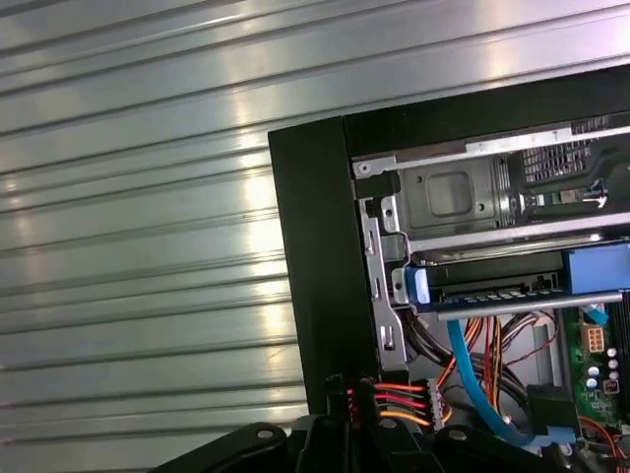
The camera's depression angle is 82 deg.
